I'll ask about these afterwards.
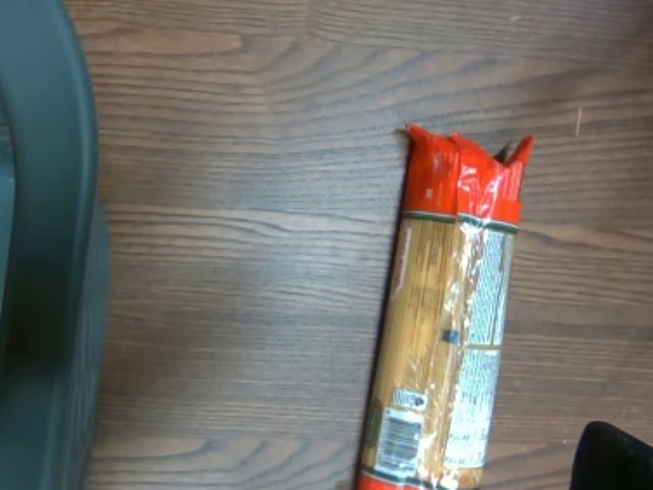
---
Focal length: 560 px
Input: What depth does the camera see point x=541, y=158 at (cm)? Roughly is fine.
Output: 43 centimetres.
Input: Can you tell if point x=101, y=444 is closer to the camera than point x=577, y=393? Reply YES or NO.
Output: YES.
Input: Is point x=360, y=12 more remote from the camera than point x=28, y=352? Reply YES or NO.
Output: YES.
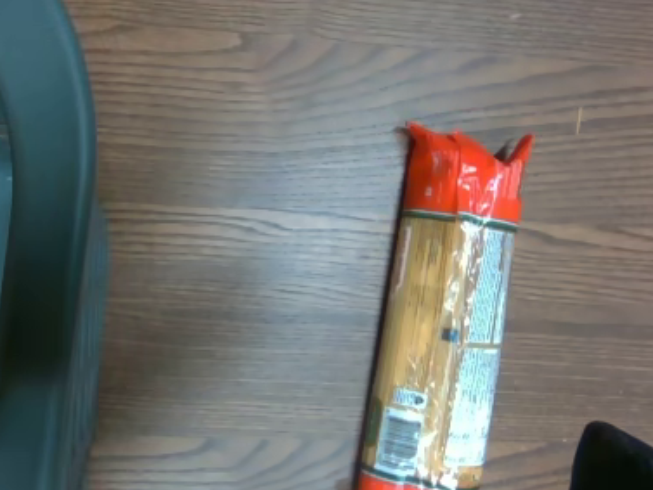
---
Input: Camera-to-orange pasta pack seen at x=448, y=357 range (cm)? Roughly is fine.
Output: 38 centimetres.
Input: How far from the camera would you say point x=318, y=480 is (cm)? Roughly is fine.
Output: 40 centimetres.
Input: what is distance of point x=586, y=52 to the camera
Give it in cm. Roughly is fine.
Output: 44 centimetres.
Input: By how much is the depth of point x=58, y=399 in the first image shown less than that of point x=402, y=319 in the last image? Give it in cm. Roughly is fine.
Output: 26 centimetres.
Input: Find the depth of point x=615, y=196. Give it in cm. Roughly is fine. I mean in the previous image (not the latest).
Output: 45 centimetres.
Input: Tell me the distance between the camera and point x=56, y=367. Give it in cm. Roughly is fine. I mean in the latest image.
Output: 13 centimetres.
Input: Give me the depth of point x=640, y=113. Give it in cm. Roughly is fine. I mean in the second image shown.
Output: 45 centimetres.
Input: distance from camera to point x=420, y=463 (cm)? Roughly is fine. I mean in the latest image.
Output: 38 centimetres.
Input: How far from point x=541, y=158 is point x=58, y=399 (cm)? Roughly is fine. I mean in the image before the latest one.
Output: 39 centimetres.
